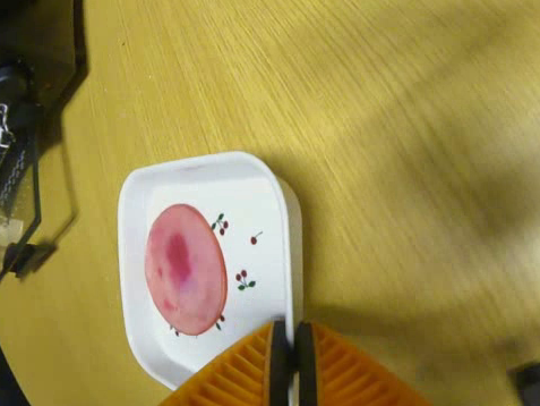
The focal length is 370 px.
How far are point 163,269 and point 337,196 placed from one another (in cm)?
12.0

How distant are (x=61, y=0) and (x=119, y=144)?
0.237 m

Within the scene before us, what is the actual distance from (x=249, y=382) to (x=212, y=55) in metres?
0.222

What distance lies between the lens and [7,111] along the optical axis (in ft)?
0.990

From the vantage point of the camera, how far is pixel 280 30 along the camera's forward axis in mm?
201

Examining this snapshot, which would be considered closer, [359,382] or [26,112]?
[359,382]

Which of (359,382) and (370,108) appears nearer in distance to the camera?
(359,382)

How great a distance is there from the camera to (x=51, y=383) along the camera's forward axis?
17.78 inches

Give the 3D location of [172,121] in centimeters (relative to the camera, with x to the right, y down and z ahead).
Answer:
(-7.0, -6.5, 25.2)

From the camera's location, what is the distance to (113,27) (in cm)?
30.3

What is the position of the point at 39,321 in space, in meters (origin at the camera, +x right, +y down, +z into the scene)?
(-0.329, 0.197, 0.427)

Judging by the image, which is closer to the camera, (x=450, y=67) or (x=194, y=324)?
(x=450, y=67)

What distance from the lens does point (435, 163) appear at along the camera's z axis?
15.9 cm

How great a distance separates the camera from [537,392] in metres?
0.119

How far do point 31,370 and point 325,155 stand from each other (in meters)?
0.691

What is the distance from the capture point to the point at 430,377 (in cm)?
16.1

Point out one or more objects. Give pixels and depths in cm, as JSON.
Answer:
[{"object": "white square plate", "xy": [254, 199], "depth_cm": 18.2}, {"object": "food", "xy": [186, 269], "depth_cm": 21.1}]

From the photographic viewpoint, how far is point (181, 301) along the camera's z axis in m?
0.214
